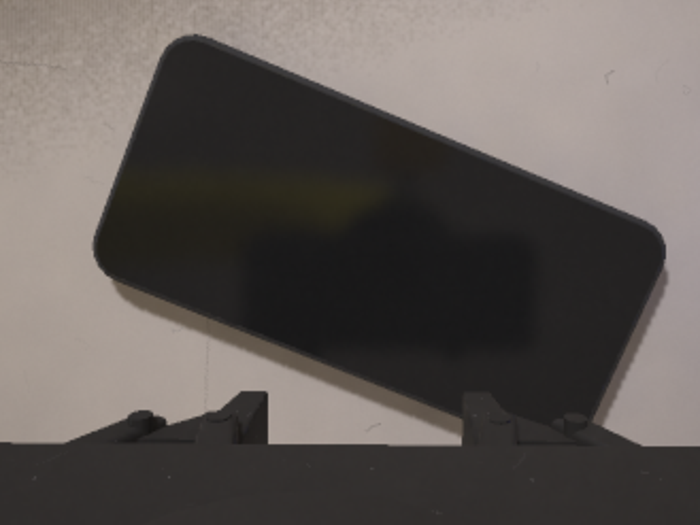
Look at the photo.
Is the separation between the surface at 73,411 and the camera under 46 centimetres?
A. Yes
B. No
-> A
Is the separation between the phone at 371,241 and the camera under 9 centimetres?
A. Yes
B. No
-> B
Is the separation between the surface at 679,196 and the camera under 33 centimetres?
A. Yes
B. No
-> A
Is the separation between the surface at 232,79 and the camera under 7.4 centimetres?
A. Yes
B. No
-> B
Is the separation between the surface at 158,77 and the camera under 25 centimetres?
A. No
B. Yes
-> B
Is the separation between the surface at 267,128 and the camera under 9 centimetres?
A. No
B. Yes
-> A
